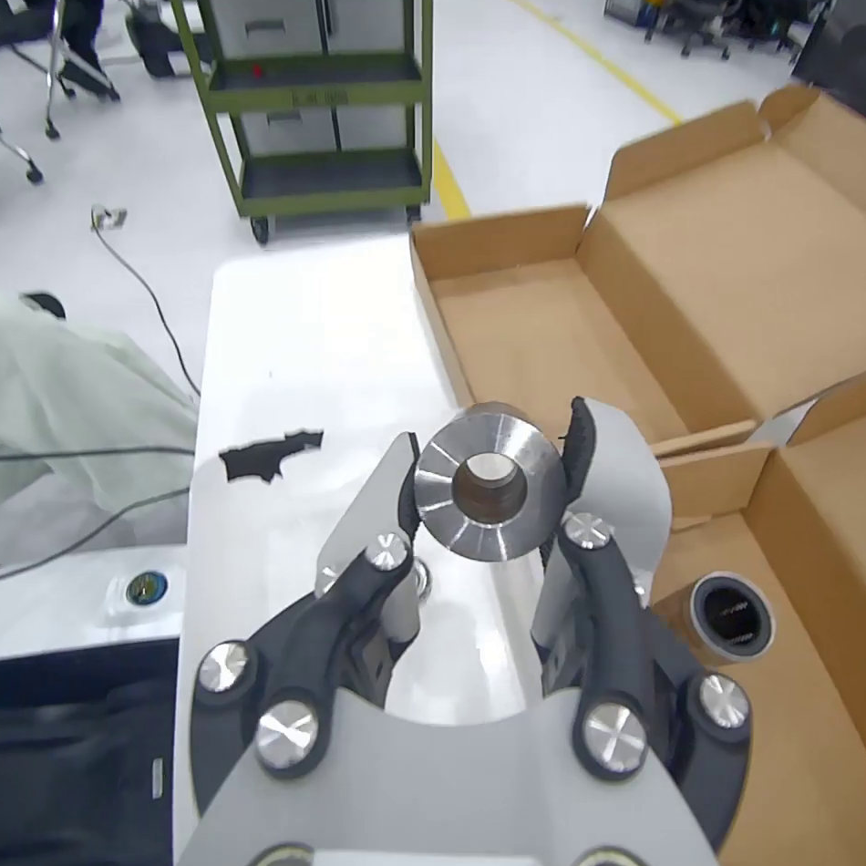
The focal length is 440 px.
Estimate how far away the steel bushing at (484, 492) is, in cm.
11.0
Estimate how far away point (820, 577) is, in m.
0.290
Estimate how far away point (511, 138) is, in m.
1.938
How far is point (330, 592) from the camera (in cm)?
8.0
